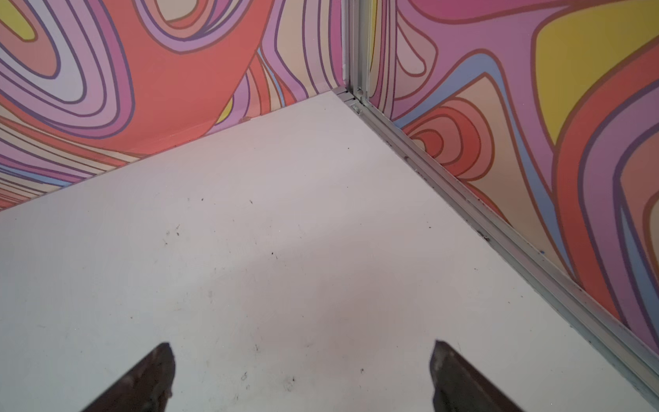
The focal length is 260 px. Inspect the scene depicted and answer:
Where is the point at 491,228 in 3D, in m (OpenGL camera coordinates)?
(0.178, -0.024, -0.311)

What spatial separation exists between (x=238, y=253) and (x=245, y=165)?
14.5cm

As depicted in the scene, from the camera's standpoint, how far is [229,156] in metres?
0.403

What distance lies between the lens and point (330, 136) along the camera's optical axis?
1.364 feet

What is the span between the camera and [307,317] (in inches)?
9.54

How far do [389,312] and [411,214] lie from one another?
112 mm

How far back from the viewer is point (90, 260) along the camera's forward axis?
0.960ft

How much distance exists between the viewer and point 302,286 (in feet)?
0.859

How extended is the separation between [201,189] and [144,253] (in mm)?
107

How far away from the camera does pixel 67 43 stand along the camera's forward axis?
322mm

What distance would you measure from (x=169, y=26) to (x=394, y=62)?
0.330 meters

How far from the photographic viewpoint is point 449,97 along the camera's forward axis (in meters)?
0.327

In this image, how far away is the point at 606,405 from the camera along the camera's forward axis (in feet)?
0.655

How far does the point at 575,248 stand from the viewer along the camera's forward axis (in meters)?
0.257

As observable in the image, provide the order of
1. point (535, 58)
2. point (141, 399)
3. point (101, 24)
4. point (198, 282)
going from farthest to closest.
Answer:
point (101, 24)
point (198, 282)
point (535, 58)
point (141, 399)

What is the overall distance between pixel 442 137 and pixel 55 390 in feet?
1.558

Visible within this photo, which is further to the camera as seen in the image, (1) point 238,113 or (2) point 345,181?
(1) point 238,113

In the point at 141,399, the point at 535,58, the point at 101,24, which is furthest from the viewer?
the point at 101,24

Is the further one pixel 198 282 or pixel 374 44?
pixel 374 44

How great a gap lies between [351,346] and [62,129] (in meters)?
0.506

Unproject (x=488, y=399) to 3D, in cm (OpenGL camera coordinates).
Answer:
(4.0, -4.6, -7.1)

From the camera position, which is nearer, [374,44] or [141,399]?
[141,399]

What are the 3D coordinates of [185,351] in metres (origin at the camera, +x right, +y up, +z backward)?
(-0.131, -0.123, -0.226)
